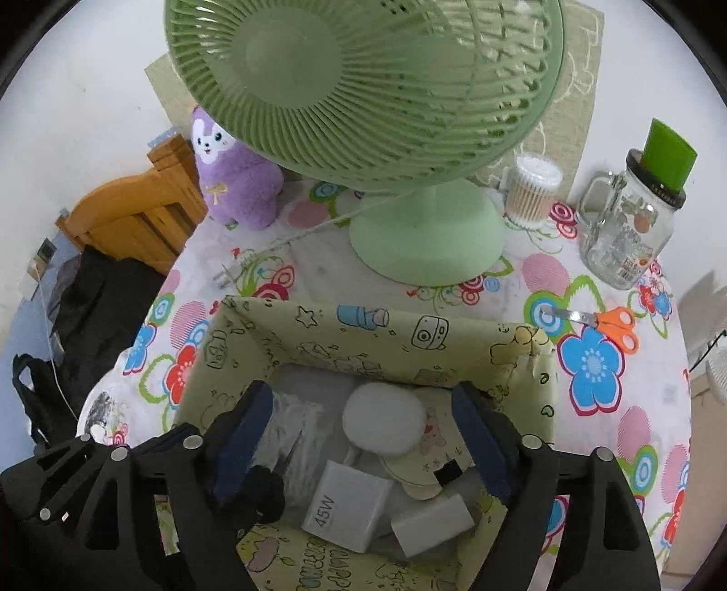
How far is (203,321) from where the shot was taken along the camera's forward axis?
288 mm

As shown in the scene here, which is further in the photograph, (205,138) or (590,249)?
(205,138)

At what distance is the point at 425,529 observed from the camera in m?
0.124

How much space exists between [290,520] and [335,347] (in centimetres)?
13.3

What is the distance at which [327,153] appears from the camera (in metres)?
0.128

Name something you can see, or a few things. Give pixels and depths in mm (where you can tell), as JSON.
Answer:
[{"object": "white round puck", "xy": [384, 418], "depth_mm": 170}, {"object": "green desk fan", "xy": [426, 236], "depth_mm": 262}, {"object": "glass jar mug", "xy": [631, 227]}, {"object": "white adapter", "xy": [431, 518], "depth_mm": 127}, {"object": "box", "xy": [363, 327], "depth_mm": 143}, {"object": "cotton-swab tub", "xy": [531, 191], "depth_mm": 234}]

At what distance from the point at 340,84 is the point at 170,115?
429 millimetres

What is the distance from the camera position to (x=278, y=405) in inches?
7.81

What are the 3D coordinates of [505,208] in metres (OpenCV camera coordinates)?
(0.174, -0.125, 0.292)

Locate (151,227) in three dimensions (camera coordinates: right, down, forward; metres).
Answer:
(-0.547, -0.219, 0.554)

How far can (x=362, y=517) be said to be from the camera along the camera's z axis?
0.142 metres

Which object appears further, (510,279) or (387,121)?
(510,279)

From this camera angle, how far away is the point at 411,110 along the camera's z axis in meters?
0.090

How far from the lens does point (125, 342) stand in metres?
0.539

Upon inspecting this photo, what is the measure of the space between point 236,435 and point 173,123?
49.6 cm

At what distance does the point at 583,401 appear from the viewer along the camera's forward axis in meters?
0.175

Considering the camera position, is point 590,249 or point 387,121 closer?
point 387,121

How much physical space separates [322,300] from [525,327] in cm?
19.4
